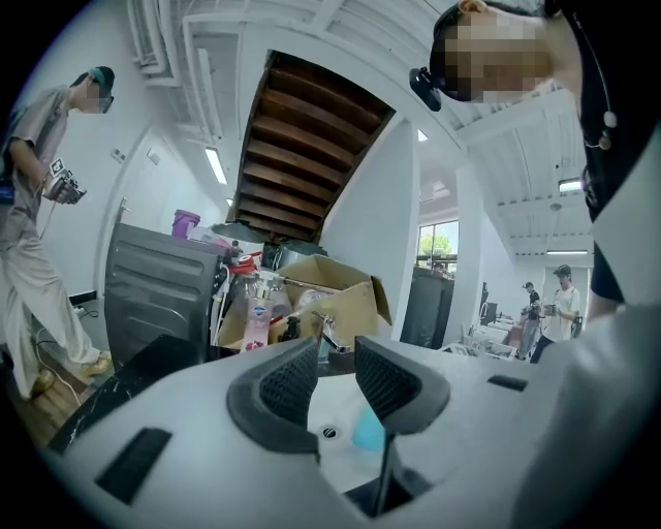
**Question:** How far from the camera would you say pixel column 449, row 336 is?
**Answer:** 1.21 m

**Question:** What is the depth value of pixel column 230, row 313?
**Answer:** 0.57 m

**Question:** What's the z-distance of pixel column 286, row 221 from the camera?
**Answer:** 2.16 m

